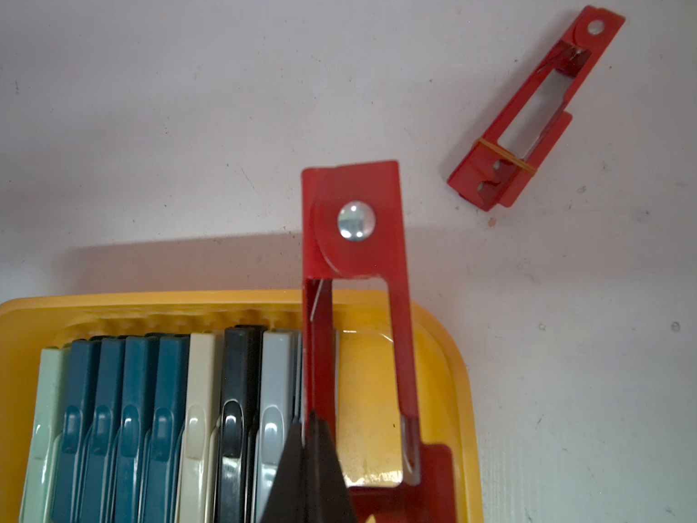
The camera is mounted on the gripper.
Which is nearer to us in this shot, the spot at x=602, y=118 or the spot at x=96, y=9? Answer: the spot at x=602, y=118
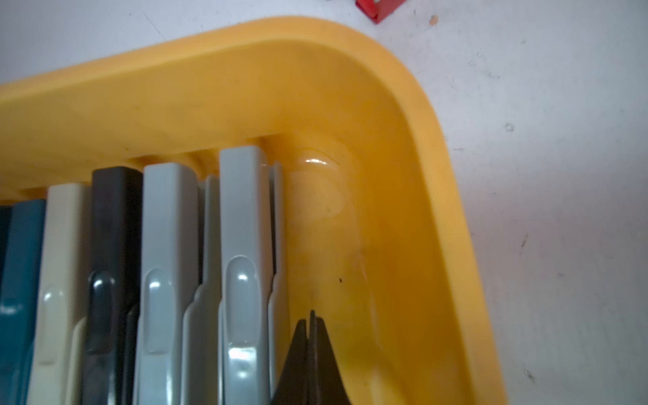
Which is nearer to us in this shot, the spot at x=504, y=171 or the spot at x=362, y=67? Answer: the spot at x=362, y=67
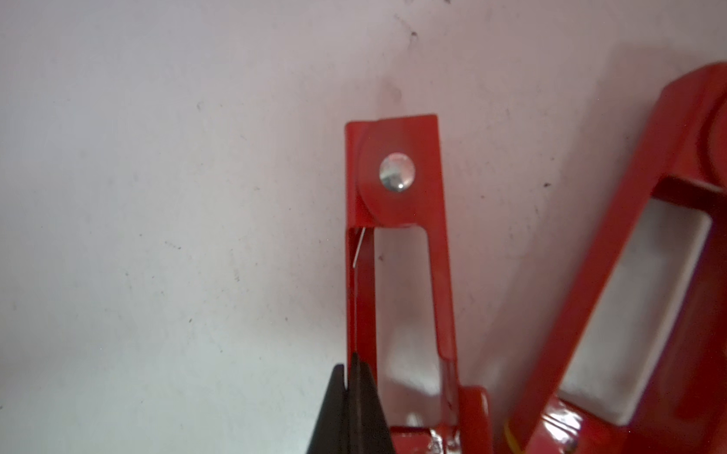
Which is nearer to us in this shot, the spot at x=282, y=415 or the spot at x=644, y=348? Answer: the spot at x=644, y=348
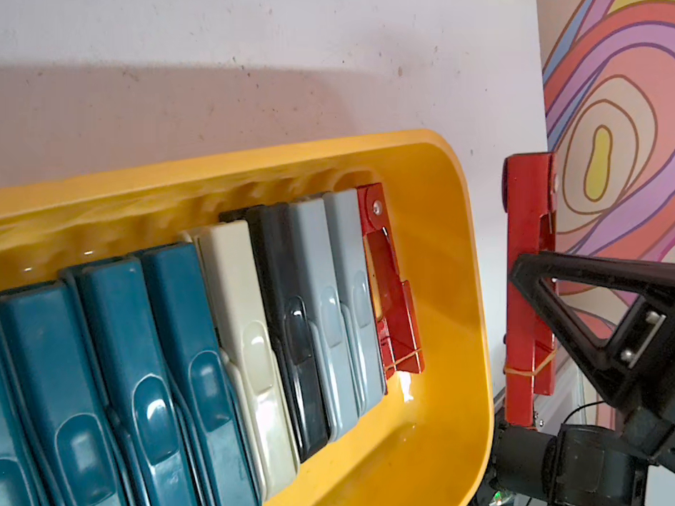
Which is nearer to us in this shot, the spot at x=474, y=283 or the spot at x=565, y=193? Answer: the spot at x=474, y=283
